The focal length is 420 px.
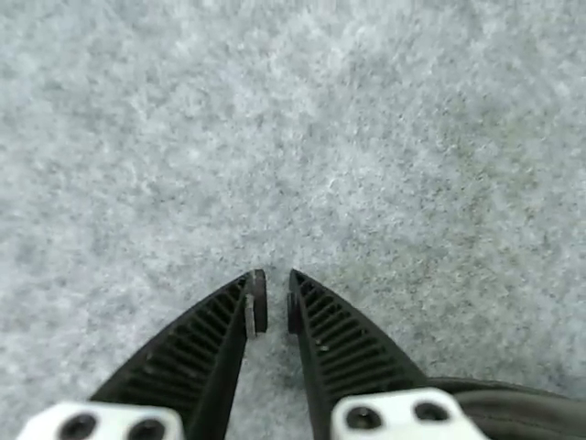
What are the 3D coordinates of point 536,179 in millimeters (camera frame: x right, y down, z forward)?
(82, -11, 135)

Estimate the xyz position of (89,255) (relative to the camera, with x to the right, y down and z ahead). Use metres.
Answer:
(-0.055, 0.012, 0.119)

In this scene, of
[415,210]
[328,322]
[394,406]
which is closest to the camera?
[394,406]

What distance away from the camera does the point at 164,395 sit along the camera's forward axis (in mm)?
80

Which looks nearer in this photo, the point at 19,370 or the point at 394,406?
the point at 394,406

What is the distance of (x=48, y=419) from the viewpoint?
70 mm

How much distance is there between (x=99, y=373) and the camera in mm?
125

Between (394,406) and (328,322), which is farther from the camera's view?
(328,322)

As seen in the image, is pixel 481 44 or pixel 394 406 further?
pixel 481 44

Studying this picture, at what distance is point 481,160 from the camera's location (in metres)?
0.13

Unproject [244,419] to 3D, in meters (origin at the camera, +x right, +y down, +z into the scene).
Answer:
(-0.012, 0.065, 0.133)

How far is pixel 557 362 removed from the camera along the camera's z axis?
14.7cm

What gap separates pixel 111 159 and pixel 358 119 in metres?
0.07

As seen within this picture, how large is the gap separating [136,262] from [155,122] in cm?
4.0

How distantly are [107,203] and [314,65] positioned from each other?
7.0cm

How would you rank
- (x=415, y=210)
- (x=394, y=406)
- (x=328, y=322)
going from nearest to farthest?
(x=394, y=406)
(x=328, y=322)
(x=415, y=210)

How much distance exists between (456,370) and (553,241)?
0.05 metres

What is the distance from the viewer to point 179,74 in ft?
0.37

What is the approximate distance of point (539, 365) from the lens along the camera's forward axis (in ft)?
0.48

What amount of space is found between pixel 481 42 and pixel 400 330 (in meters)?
0.09

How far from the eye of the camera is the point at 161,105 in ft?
0.38

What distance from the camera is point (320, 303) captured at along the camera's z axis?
4.29 inches

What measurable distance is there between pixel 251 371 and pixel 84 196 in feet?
0.24
